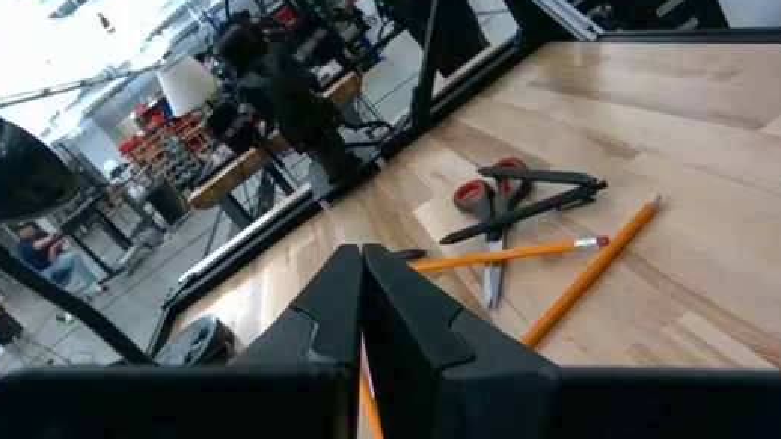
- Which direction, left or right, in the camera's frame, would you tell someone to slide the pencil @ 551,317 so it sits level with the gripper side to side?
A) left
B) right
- A)
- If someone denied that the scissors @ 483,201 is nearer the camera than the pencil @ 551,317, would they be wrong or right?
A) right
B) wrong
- A)
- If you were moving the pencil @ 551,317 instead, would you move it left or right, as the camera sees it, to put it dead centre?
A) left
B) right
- A)
